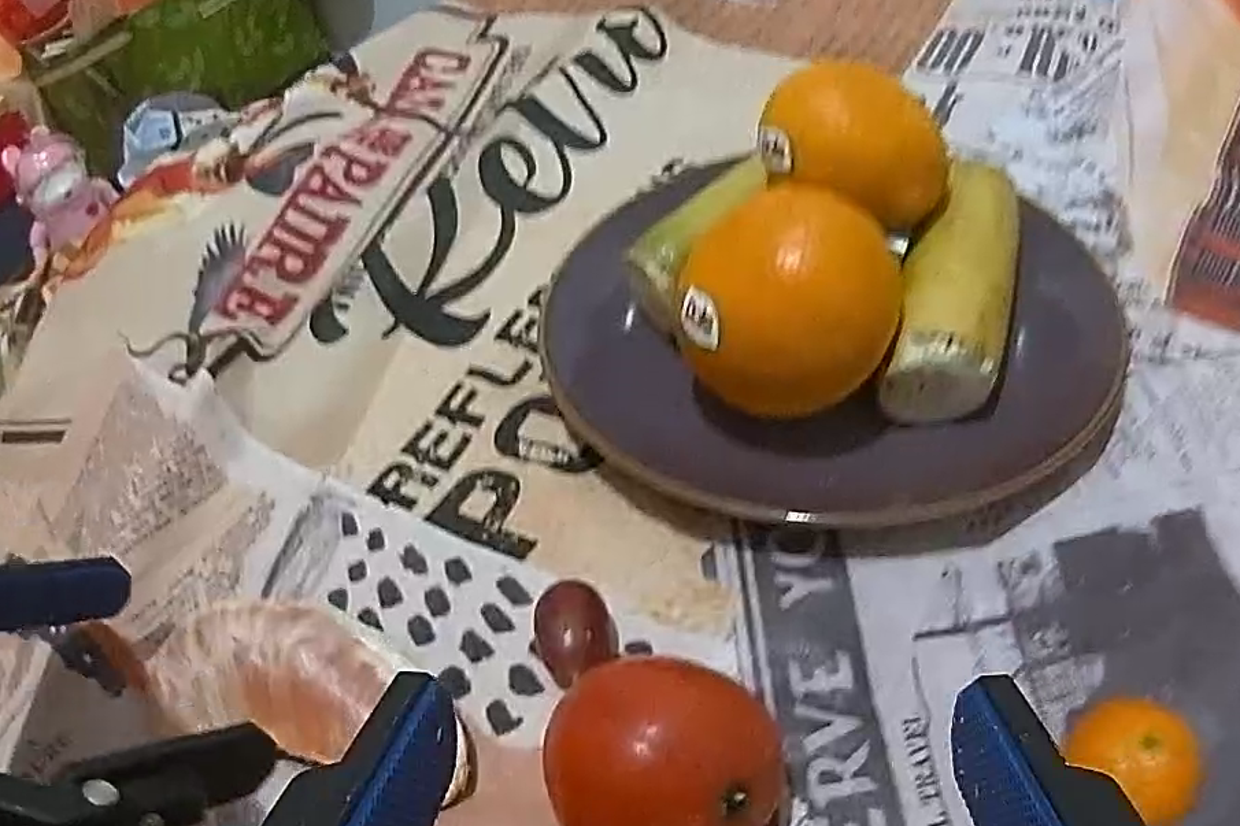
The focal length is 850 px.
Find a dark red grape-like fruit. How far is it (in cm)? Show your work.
Position in the image: (576, 626)
Edges: (533, 651), (607, 607)
Apparent size = √((607 − 533)² + (651 − 607)²) = 86 px
Real size ≈ 2.2 cm
Depth = focal length × real size / apparent size = 850 × 2.2 / 86 = 21.7 cm
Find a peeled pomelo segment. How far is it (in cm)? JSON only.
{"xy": [288, 682], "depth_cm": 19.4}
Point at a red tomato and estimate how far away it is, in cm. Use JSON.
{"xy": [662, 774], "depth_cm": 15.0}
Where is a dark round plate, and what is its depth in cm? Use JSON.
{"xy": [1052, 378], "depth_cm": 24.9}
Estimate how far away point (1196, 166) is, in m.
0.322
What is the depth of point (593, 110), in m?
0.403
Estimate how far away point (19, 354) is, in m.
0.480
